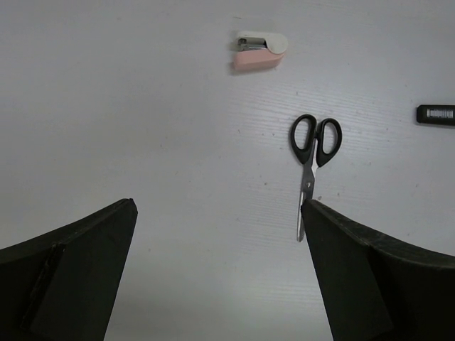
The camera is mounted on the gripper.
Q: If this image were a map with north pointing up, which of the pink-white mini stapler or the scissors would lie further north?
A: the pink-white mini stapler
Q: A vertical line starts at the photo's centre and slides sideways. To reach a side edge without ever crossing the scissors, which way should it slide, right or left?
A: left
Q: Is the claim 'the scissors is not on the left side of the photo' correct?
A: yes
